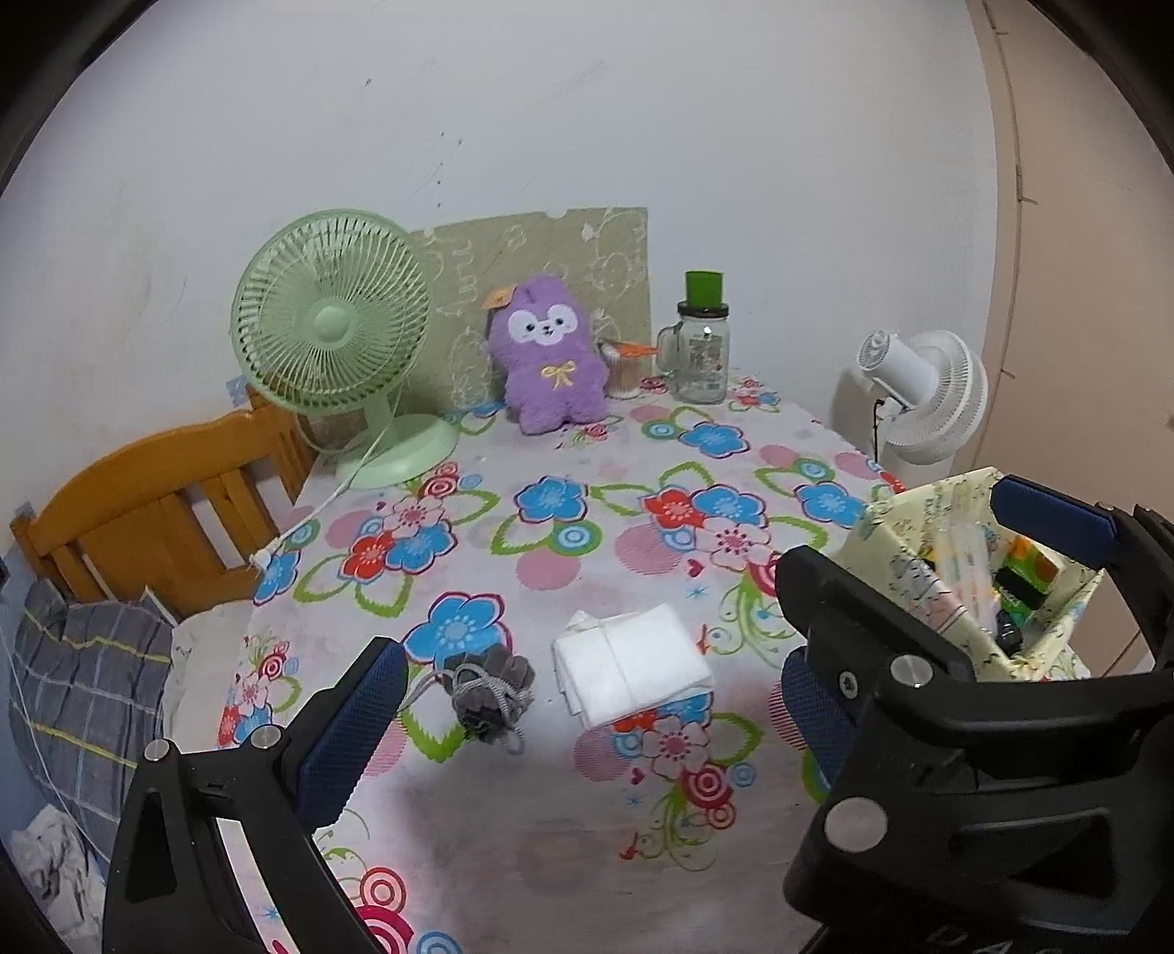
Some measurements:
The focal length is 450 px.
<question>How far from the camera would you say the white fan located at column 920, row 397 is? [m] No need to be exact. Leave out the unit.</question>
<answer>0.68</answer>
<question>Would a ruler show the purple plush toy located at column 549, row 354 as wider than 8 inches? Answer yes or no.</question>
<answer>No.</answer>
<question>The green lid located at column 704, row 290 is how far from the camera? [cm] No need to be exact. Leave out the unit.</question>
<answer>54</answer>
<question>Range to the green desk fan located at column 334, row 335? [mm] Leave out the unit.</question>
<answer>353</answer>
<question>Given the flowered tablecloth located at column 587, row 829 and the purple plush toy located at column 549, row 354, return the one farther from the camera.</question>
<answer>purple plush toy</answer>
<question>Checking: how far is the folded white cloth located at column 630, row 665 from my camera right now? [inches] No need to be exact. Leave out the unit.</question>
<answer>11</answer>
